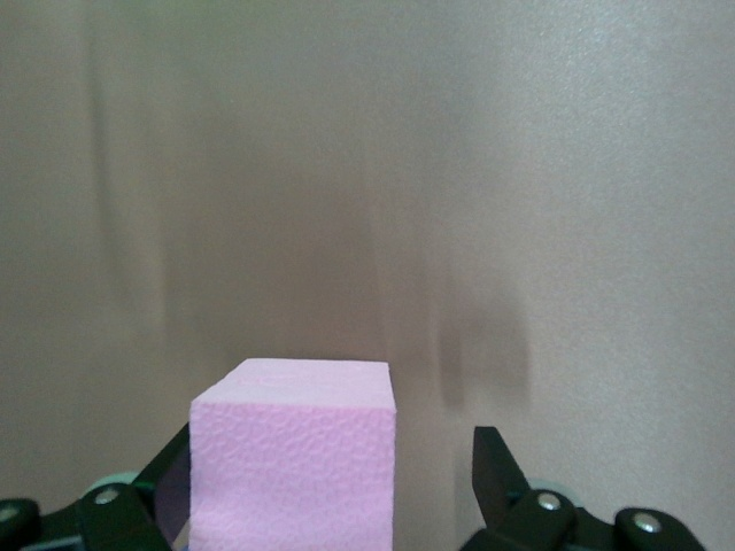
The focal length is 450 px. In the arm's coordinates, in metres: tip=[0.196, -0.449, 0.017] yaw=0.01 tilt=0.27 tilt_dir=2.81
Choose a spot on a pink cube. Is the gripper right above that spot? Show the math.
Pink cube: pixel (292, 460)
Spot straight below the gripper: (343, 448)
Error right in the image ~ -0.002 m
Error up in the image ~ 0.011 m, after correcting for the viewing angle (in raw pixels, the point is below the landing spot)
Image right, in the arm's axes = (cos(yaw), sin(yaw)) = (cos(0.01), sin(0.01)) = (1.000, 0.010)
Image up, in the arm's axes = (-sin(yaw), cos(yaw)) = (-0.010, 1.000)
Move = error right * image right + error up * image up = -0.002 * (1.000, 0.010) + 0.011 * (-0.010, 1.000) = (-0.002, 0.011) m
Goal = tip + move = (0.196, -0.449) + (-0.002, 0.011) = (0.194, -0.438) m
Length of the move = sqrt((-0.002)**2 + 0.011**2) = 0.011 m
Lined up (within 0.02 m)? 0.011 < 0.02, so yes
